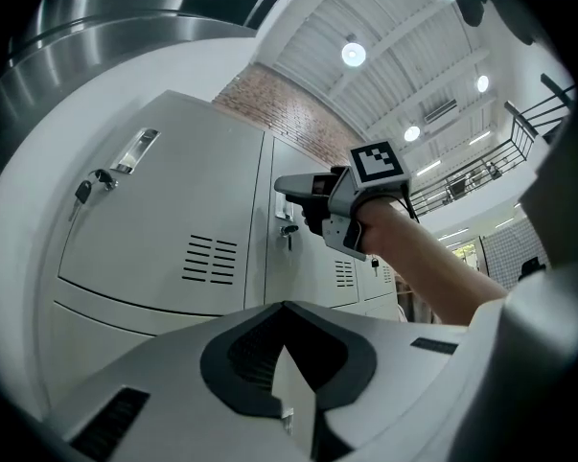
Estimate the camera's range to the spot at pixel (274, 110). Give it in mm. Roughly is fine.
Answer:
1285 mm.
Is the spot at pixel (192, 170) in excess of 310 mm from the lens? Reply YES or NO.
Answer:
NO.
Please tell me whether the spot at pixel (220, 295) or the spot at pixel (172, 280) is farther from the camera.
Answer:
The spot at pixel (220, 295).
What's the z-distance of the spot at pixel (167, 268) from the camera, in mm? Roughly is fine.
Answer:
143 mm.
